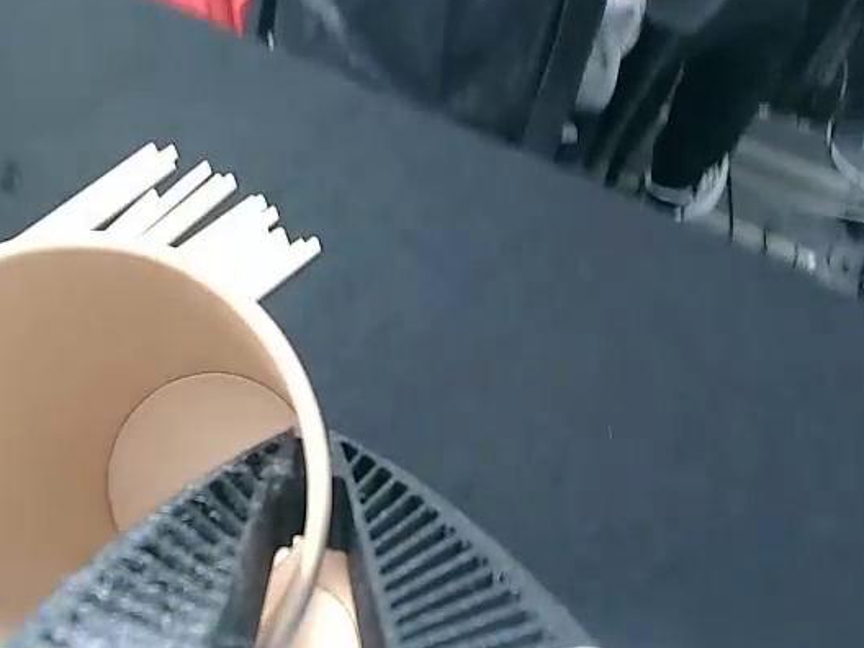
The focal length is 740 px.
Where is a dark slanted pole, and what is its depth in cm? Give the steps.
Pixel: (588, 40)
Edge pixels: (553, 41), (591, 51)
Span in the image = √((591 - 553)² + (51 - 41)²) = 39 px
Physical span ≈ 3.7 cm
Distance = focal length × physical span / span in the image = 740 × 3.7 / 39 = 70.2 cm
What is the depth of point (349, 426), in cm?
40.8
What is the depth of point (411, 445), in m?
0.401
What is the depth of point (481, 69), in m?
0.777
